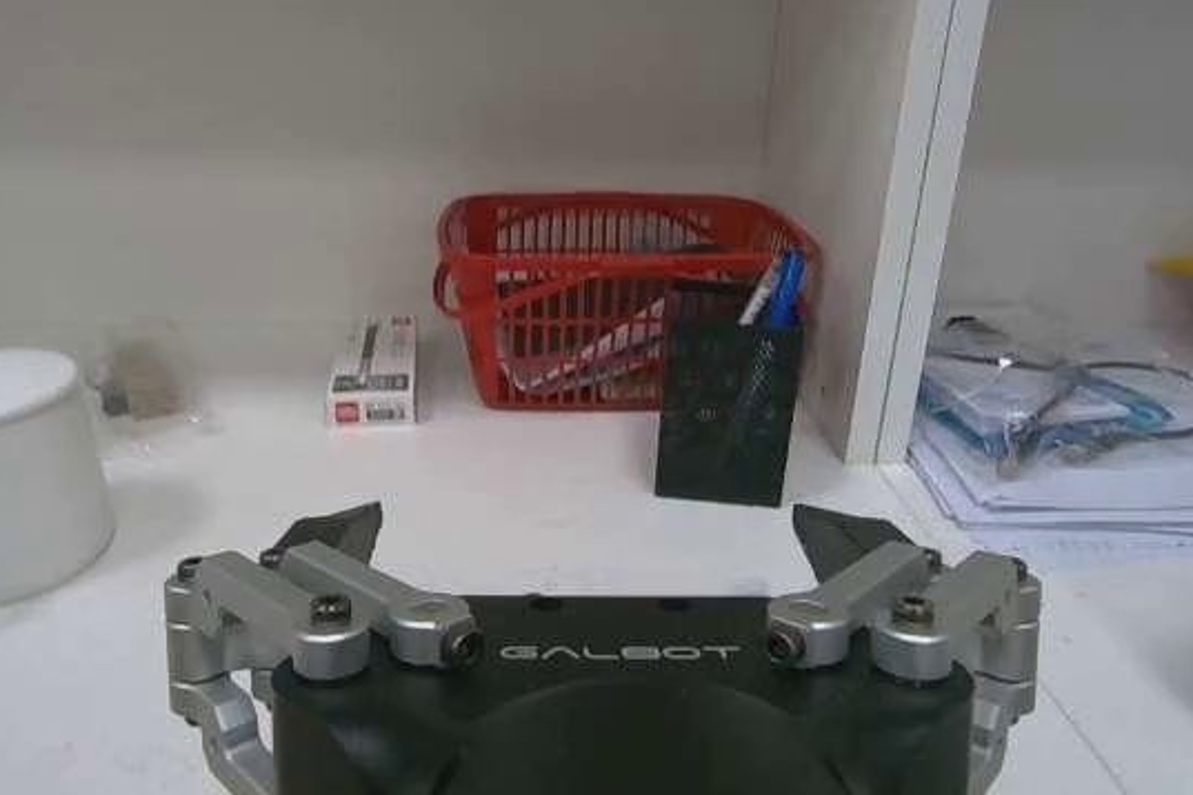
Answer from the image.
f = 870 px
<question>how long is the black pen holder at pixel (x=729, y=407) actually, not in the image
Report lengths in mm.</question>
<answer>130</answer>
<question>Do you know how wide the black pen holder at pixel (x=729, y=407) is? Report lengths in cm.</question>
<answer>7.0</answer>
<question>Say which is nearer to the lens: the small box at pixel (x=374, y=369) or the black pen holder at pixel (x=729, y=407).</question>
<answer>black pen holder</answer>
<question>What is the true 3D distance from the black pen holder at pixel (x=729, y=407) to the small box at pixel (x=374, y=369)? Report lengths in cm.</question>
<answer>25.3</answer>
